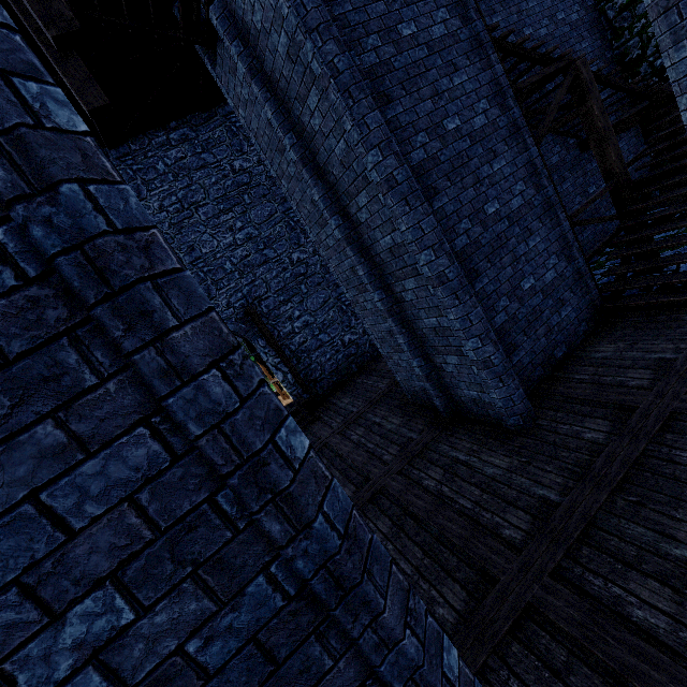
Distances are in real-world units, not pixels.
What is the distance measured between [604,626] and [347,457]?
5.24m

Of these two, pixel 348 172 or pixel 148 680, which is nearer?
pixel 148 680

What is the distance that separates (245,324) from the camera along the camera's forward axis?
37.1ft

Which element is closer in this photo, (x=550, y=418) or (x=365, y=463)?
(x=550, y=418)

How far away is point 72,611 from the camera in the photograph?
113 centimetres

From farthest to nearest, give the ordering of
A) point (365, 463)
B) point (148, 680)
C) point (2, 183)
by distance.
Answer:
1. point (365, 463)
2. point (148, 680)
3. point (2, 183)

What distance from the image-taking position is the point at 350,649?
4.92 ft

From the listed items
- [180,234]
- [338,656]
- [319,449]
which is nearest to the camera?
[338,656]

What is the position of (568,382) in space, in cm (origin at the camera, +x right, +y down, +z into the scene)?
(385, 67, 589)

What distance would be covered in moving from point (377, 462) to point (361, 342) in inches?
255

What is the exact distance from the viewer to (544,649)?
303 centimetres

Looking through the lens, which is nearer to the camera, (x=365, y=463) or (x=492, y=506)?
(x=492, y=506)

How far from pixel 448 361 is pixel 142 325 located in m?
5.45

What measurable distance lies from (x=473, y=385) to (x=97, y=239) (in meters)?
5.66

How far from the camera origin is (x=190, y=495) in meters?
1.26

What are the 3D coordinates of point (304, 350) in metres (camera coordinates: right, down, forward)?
(-1.38, 0.25, 12.07)

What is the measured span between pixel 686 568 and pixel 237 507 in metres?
4.01

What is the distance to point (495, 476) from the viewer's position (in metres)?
5.00

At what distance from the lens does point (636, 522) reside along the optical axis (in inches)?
138

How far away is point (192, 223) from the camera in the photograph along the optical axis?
35.2 feet

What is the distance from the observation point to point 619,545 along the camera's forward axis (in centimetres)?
340

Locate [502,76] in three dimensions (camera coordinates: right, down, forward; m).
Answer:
(2.76, -4.61, 5.94)

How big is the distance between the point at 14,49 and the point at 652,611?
518 cm
